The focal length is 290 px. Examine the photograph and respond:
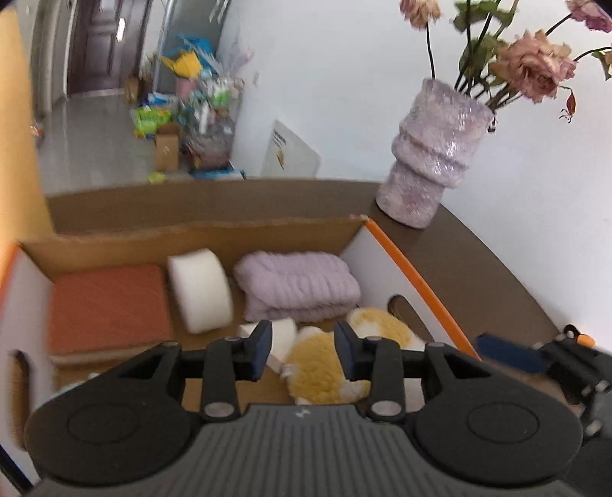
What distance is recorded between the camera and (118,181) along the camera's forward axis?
154.0 cm

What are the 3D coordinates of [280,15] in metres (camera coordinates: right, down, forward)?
(-0.128, -1.273, 1.111)

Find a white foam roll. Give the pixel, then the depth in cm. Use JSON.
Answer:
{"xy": [201, 289], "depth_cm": 17.9}

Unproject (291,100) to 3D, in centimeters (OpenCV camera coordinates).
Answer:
(-5.8, -68.5, 112.5)

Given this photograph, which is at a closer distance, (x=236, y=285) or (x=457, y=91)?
(x=236, y=285)

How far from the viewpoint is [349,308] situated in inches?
9.87

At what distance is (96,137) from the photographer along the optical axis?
1.891 meters

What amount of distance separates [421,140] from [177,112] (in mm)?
2232

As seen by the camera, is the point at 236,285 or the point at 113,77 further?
the point at 113,77

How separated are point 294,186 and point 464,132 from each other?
0.273 m

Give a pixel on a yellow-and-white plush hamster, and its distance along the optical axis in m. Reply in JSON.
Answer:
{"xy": [325, 363], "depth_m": 0.169}

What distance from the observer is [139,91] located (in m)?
2.515

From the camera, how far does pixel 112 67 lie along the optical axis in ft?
8.474

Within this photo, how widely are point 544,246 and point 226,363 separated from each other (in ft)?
1.941

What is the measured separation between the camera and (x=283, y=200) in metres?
0.396

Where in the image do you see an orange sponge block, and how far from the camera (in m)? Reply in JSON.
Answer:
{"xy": [107, 306], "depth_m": 0.165}

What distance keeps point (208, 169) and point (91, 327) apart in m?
1.832

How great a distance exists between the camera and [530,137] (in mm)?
393

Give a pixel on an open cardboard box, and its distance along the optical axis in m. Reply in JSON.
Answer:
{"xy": [268, 233], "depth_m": 0.238}

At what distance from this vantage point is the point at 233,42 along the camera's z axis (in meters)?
1.656

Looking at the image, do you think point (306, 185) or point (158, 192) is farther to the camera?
point (306, 185)

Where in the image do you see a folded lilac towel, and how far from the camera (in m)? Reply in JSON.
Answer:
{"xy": [298, 285], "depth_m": 0.227}
